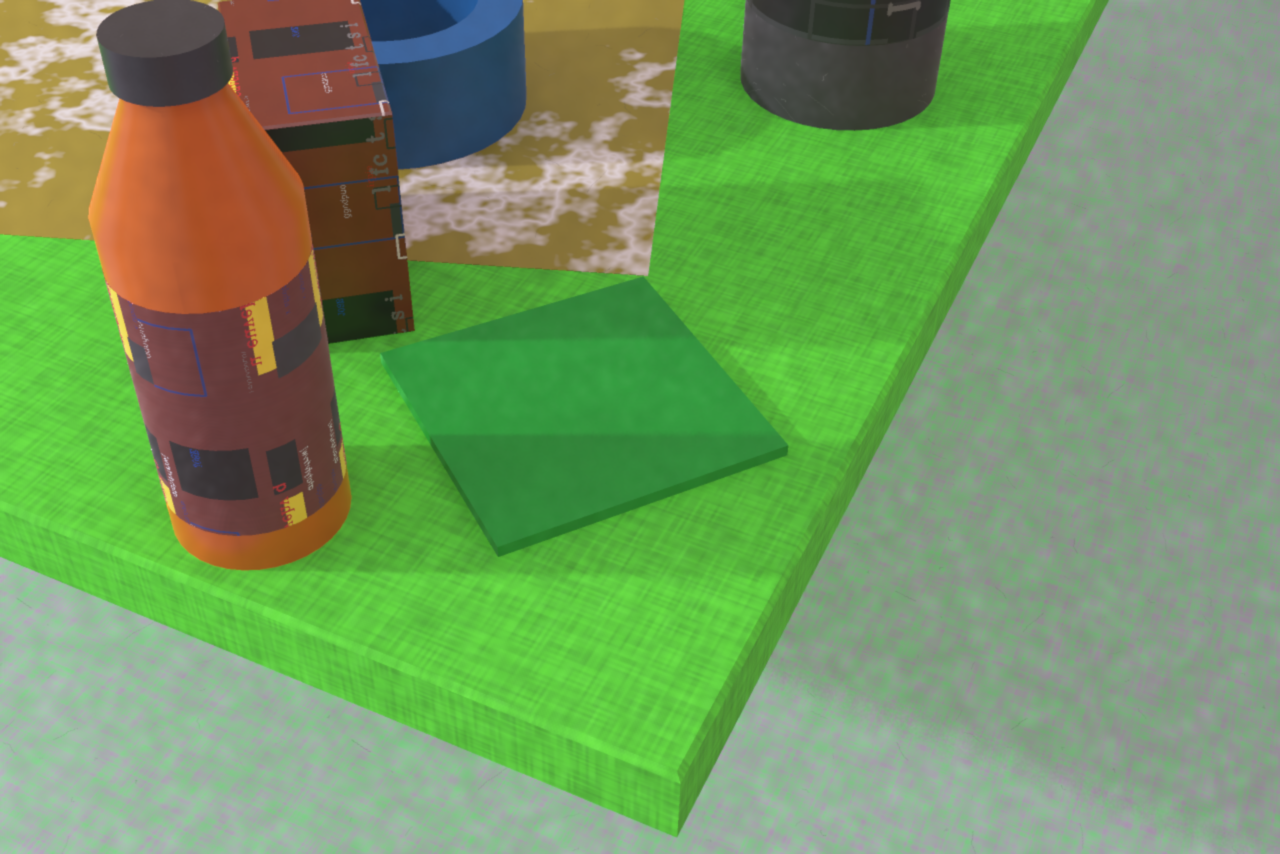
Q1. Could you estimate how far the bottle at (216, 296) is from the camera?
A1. 38.1 cm.

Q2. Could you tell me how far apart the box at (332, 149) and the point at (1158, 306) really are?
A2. 125.9 cm.

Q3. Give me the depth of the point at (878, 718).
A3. 116.0 cm.

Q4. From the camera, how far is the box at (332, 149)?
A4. 47.7 cm.

